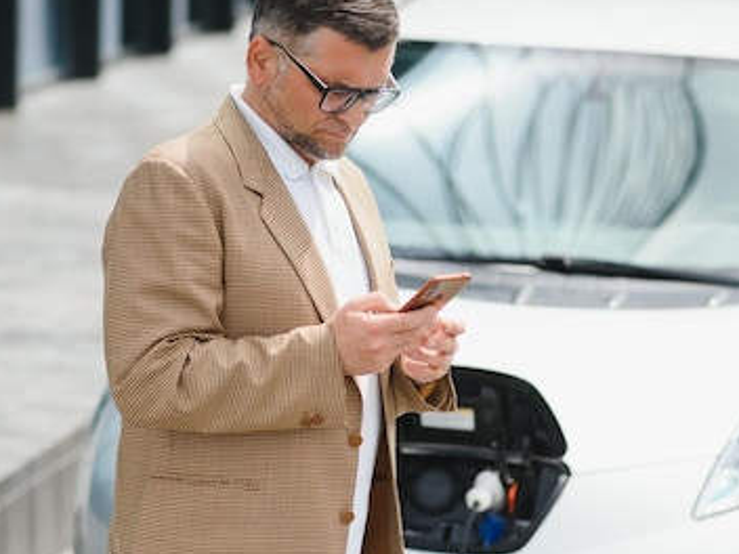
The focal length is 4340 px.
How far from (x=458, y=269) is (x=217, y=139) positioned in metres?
3.99

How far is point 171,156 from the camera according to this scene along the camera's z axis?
6.10 meters

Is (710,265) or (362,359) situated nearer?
(362,359)

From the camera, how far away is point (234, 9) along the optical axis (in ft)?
113

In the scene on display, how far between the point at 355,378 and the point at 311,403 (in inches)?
8.2

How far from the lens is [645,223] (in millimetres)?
10507

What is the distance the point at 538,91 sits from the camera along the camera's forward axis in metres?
11.1

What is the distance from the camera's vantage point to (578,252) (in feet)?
33.8

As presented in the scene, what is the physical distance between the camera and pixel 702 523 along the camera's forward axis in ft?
28.8

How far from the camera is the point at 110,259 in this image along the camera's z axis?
610 cm

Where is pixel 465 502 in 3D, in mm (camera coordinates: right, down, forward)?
(199, 469, 9025)

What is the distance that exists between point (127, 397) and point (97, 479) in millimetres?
3498

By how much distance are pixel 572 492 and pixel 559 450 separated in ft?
0.50

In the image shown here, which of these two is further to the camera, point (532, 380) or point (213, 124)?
point (532, 380)

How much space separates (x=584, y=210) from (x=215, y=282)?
4.60 meters

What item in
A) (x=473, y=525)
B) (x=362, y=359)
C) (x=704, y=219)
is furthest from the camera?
(x=704, y=219)

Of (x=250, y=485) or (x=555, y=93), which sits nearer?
(x=250, y=485)

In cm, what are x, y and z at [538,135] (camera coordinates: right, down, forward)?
(43, -36, 1092)

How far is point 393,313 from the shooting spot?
5.99 m

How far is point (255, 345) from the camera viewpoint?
602 cm

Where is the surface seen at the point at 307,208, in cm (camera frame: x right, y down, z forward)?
(-9, -10, 630)

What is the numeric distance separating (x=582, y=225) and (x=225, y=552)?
447 cm

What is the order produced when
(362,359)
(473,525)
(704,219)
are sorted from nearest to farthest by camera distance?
(362,359) < (473,525) < (704,219)
